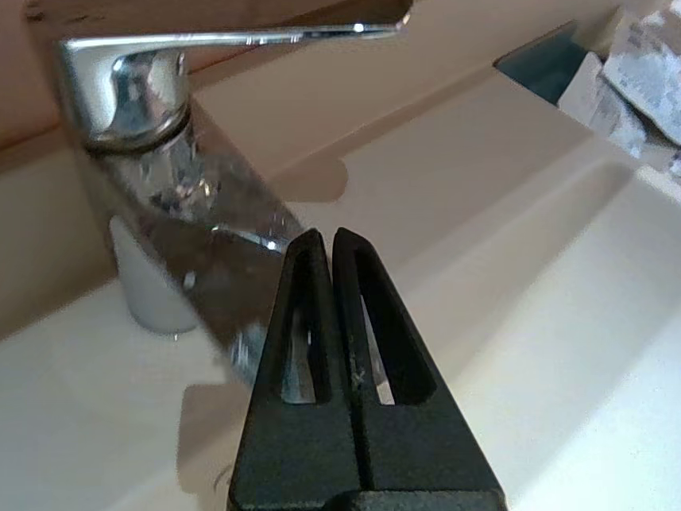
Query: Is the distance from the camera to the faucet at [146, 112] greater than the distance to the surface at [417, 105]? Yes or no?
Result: no
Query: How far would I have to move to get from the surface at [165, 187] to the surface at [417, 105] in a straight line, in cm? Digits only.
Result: 24.0
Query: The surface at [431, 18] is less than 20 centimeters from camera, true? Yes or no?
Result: no
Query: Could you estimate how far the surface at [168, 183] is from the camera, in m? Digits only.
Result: 0.181
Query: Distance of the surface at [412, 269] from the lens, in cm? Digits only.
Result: 30.4
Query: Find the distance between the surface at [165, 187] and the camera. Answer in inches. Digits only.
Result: 7.1
